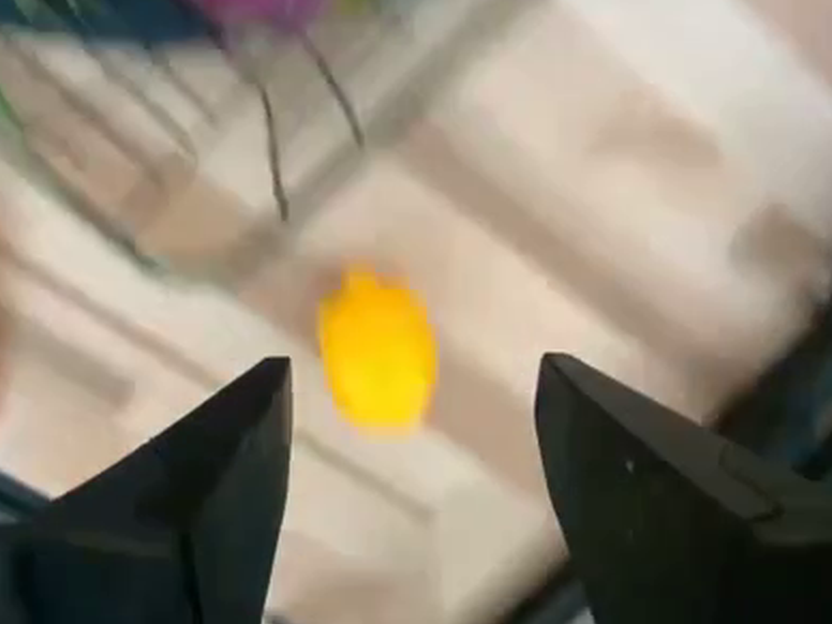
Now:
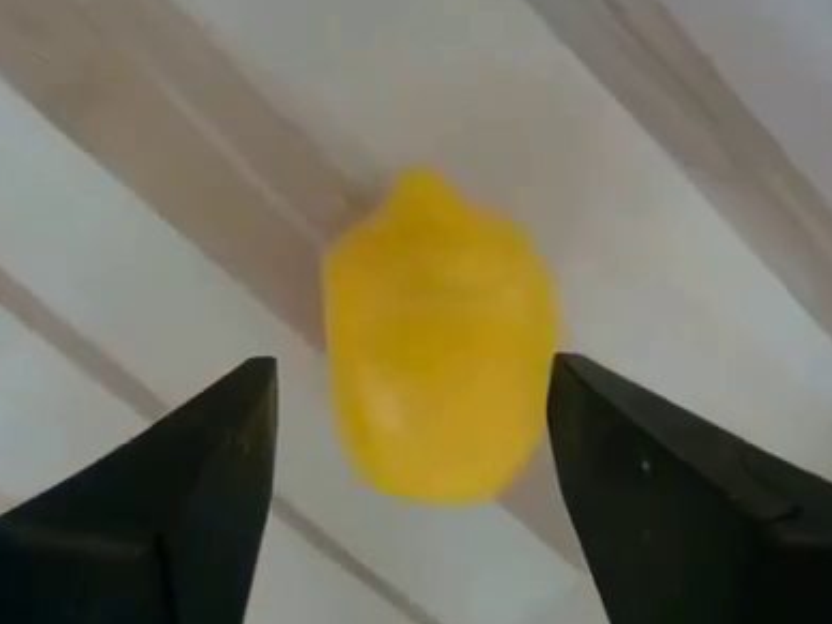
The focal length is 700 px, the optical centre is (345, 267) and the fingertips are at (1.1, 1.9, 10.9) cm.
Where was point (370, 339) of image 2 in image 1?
[344, 347]
